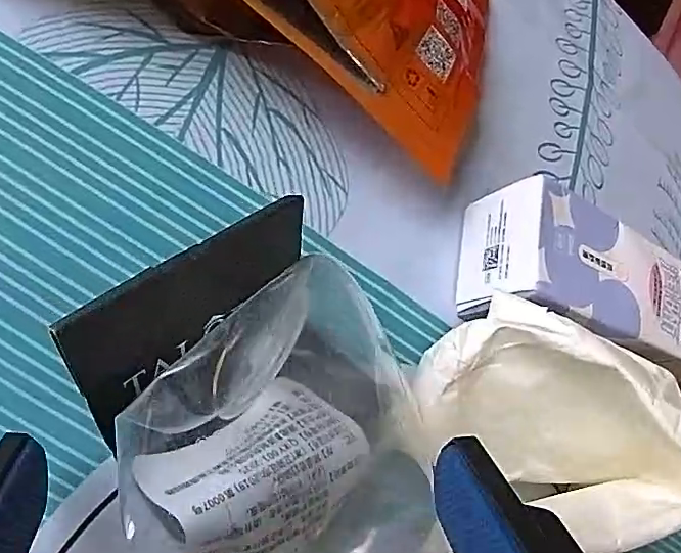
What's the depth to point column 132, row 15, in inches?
That's 6.3 inches.
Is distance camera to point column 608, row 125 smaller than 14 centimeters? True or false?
false
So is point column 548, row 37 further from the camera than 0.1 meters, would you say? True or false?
true
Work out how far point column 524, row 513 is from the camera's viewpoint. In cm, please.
About 9.2 centimeters from the camera.
